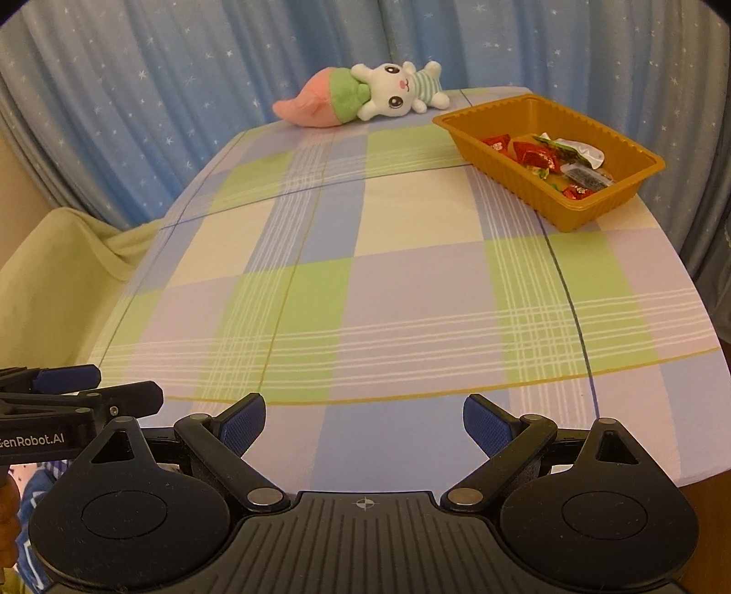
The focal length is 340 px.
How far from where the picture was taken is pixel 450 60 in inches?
27.50

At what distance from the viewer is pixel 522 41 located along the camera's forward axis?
58.4 centimetres

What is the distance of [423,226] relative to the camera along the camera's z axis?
1.274 feet

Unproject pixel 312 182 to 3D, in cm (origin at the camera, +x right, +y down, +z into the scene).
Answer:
(-8.3, -21.6, 52.0)

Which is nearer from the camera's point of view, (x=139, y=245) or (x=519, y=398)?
(x=519, y=398)

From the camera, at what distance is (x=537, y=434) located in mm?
78

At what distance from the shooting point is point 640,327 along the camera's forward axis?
238 millimetres

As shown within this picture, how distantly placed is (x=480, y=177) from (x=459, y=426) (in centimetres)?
34.3

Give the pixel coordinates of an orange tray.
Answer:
[590, 215]

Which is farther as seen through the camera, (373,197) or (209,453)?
(373,197)

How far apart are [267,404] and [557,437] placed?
0.259 m

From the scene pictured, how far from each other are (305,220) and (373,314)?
20.5 cm

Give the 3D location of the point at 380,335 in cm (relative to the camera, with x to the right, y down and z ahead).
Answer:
(1.5, 1.8, 31.0)

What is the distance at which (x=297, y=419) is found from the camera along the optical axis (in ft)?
0.909

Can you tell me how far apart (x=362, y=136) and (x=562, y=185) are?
380 millimetres

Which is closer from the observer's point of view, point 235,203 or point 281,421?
point 281,421

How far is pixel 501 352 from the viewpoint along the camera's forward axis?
0.879ft

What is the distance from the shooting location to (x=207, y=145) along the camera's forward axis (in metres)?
0.928
